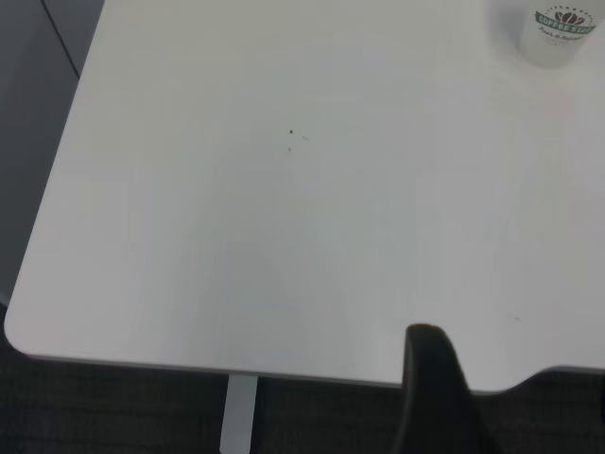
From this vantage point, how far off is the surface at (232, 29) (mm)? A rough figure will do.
roughly 618 mm

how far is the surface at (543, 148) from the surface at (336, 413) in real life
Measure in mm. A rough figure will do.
roughly 846 mm

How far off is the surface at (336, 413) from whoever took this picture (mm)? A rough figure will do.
roughly 1242 mm

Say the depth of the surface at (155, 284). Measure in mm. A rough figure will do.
roughly 497 mm

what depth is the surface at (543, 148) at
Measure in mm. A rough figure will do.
roughly 556 mm

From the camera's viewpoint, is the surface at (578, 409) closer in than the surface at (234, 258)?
no

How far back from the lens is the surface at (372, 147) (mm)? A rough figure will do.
roughly 556 mm

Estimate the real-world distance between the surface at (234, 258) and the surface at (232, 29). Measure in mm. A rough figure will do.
roughly 264 mm

